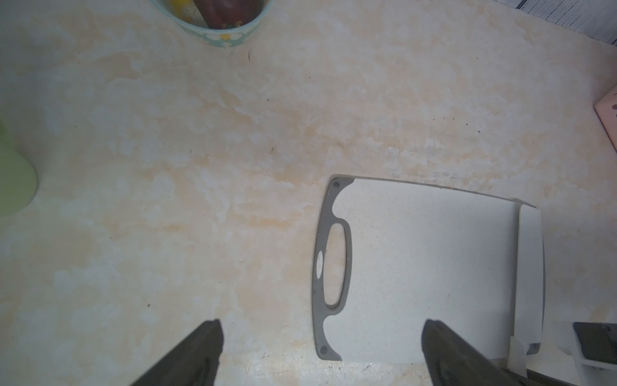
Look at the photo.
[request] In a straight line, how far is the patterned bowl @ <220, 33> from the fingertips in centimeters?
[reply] 23.4
